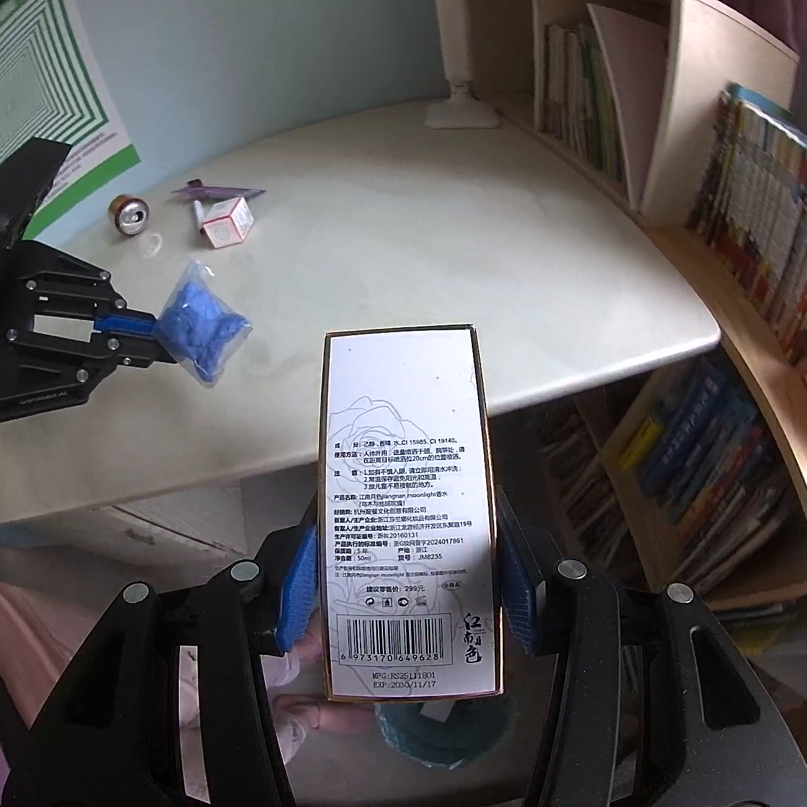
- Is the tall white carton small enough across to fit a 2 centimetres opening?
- No.
